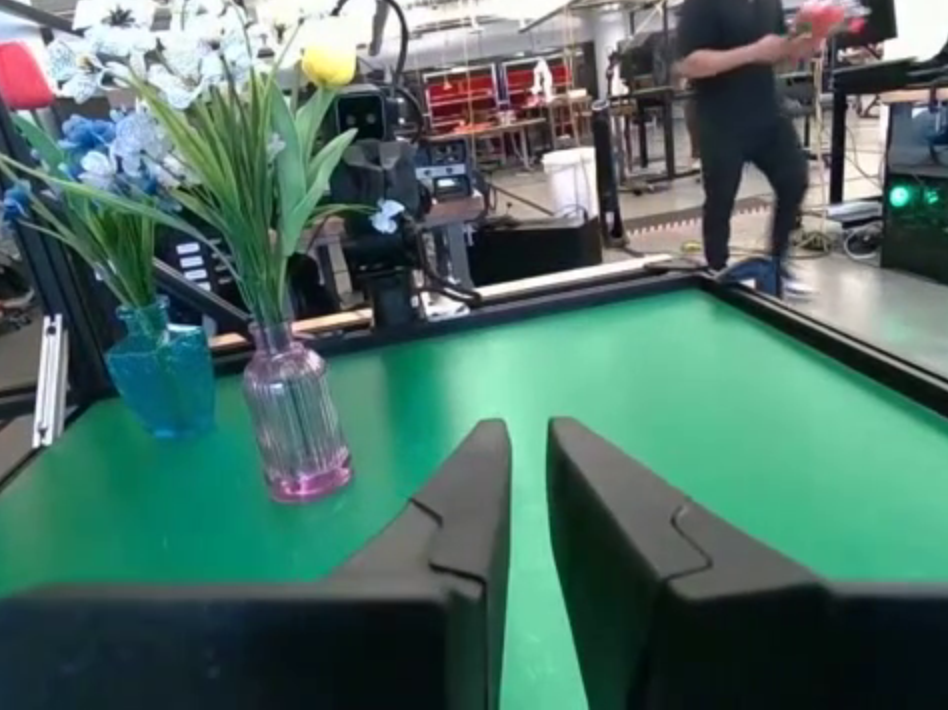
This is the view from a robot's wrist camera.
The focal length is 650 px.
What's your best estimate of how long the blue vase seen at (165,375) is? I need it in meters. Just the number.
0.121

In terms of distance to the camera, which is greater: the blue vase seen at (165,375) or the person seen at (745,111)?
person

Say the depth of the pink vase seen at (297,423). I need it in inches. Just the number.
17.9

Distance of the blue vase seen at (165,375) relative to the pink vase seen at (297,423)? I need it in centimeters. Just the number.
18.9

